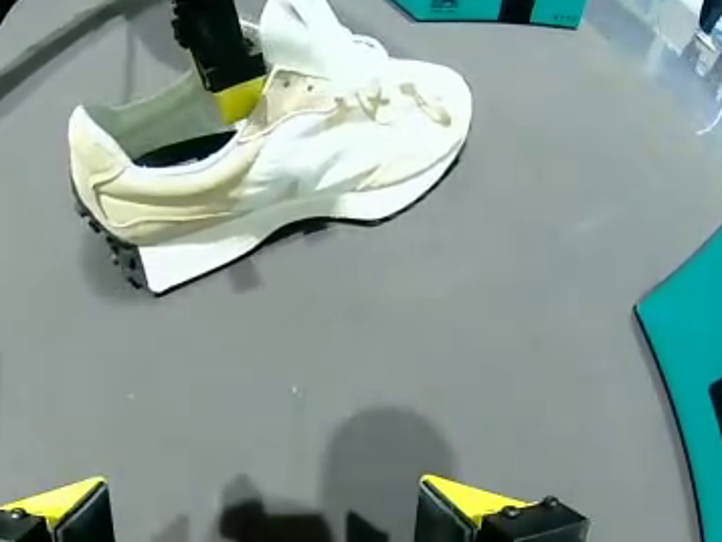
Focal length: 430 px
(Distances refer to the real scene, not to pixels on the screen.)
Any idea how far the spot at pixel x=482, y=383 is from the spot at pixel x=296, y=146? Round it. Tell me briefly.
About 17 centimetres apart.
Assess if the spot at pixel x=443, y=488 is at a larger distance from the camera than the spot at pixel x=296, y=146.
no
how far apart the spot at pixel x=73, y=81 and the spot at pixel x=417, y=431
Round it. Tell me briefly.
I get 50 centimetres.
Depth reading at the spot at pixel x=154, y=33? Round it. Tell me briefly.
44 centimetres, roughly.
